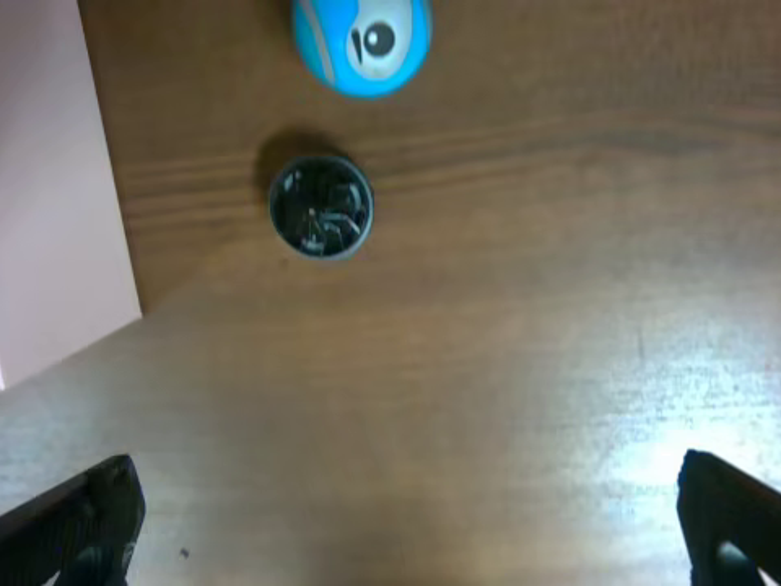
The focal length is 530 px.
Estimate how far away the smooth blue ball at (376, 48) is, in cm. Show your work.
Real size ~ 5.4 cm
Edge pixels: (300, 48), (428, 48)
Size in pixels = 428 - 300 = 128 px
Depth = focal length * real size / size in pixels = 530 * 5.4 / 128 = 22.4 cm
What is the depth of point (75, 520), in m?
0.08
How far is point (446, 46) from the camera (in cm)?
25.9
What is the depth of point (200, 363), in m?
0.31
